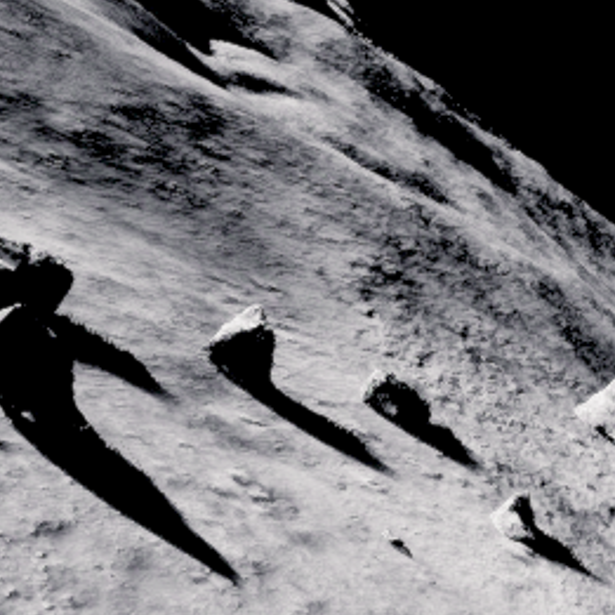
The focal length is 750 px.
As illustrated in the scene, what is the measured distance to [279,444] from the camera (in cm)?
1890

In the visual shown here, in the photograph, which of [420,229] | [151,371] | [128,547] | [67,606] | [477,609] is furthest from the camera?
[420,229]

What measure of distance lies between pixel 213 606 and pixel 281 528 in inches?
152

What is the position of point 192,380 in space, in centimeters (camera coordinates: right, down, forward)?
(-304, 202, 2013)

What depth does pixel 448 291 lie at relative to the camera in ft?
208

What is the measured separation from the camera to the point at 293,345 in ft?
112

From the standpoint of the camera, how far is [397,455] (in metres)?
24.9

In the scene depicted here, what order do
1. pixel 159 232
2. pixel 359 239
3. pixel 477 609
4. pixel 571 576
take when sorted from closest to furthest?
pixel 477 609 → pixel 571 576 → pixel 159 232 → pixel 359 239

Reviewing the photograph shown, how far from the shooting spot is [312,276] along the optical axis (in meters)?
46.5

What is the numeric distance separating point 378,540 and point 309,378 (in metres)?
13.2

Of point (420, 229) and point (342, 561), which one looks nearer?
point (342, 561)

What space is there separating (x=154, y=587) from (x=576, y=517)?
24.8 metres

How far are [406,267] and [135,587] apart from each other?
177ft

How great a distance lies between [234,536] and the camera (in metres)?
11.9

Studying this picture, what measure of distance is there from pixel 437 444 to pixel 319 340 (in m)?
10.6

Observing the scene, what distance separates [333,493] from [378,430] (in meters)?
9.58

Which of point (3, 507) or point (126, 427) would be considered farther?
point (126, 427)

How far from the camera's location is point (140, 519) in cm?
1067

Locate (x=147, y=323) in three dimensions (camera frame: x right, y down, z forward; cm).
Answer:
(-486, 60, 2334)

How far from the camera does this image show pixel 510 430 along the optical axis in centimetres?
3975

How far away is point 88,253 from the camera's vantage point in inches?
1126

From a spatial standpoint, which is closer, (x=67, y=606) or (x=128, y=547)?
(x=67, y=606)

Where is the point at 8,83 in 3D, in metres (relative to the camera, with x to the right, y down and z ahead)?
(-15.56, -11.50, 41.20)
